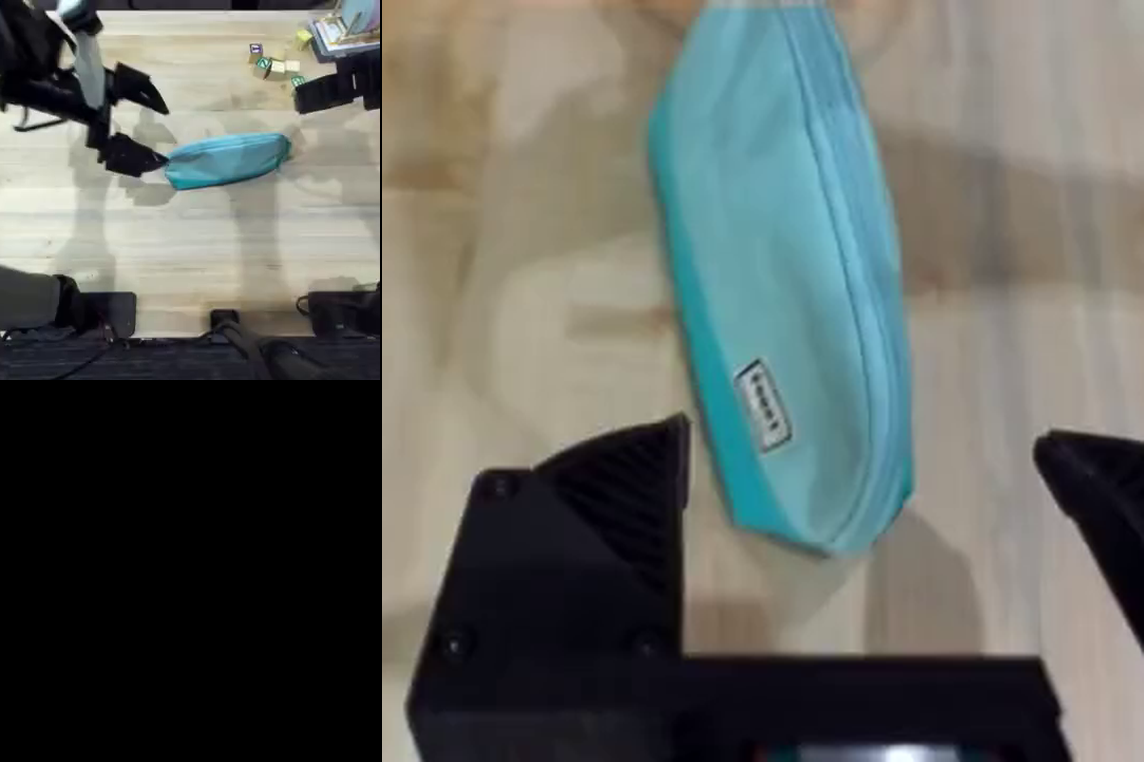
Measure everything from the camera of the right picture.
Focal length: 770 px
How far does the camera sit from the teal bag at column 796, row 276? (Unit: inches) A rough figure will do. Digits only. 10
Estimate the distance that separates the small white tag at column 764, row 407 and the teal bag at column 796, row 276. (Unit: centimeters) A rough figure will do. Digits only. 5
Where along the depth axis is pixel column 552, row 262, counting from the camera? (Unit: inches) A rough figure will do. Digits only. 13
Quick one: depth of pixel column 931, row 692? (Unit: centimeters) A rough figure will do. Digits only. 11
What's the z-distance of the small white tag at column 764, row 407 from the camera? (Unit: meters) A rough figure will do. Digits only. 0.28
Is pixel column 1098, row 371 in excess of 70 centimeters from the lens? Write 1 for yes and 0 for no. 0
